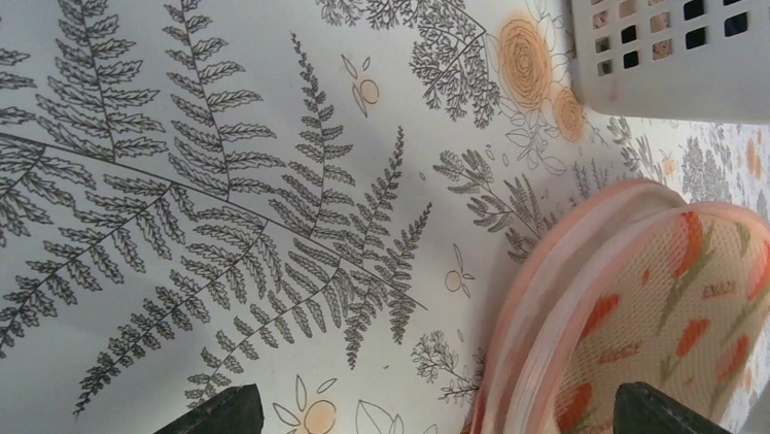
As shown by the wrist cam, the gripper reaches the basket at pixel (685, 59) in aim by moving up.
The fingertips would come level with the basket at pixel (685, 59) after a forward move of 12.3 cm.
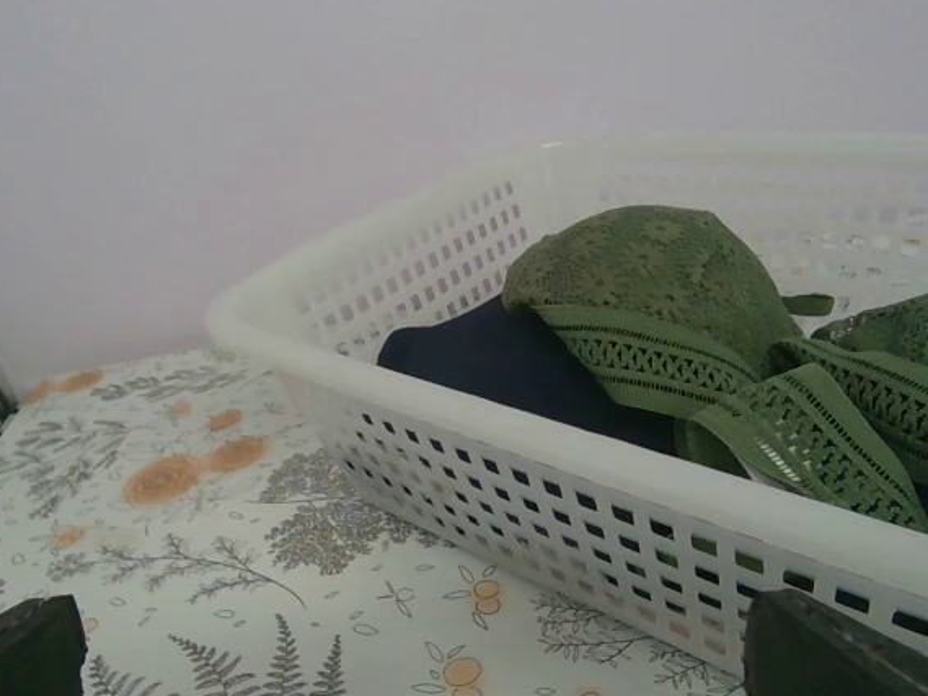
The fingertips would come level with the basket at pixel (874, 219) after a forward move of 24.6 cm.
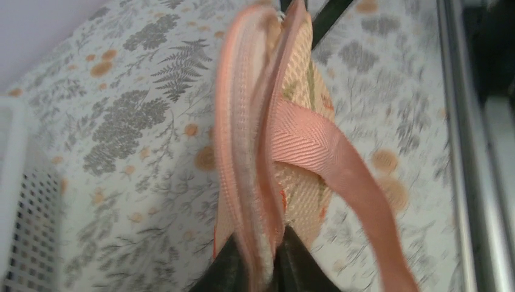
The fingertips would come level with the peach strap at pixel (311, 146) after a forward move of 3.8 cm.
